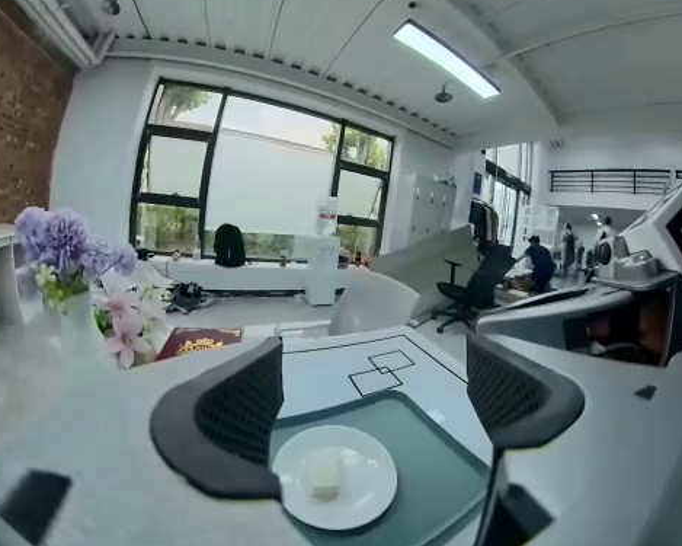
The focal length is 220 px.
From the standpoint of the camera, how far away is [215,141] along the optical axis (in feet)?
7.715

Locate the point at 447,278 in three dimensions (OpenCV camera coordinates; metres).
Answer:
(1.577, 0.124, 3.071)

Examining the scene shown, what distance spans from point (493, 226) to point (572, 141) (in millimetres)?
3837

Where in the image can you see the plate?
[335, 478]

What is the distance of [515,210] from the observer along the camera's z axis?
4687 millimetres

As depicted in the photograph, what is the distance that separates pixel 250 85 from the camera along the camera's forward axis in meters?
2.098

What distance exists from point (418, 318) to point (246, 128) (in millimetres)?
3307

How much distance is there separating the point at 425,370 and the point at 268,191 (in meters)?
2.907

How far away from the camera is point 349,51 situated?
5.370ft

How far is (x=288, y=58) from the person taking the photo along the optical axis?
6.178ft

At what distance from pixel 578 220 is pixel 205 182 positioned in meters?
8.259

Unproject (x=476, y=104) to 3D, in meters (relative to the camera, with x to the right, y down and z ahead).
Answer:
(1.779, -2.234, 2.048)

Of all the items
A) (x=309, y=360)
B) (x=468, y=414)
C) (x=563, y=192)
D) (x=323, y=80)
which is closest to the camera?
(x=468, y=414)

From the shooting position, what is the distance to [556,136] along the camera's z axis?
70.08 inches

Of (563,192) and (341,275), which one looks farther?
(563,192)

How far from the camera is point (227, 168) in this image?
2513mm

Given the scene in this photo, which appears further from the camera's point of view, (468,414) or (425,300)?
(425,300)

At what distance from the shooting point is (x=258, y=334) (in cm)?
199.9
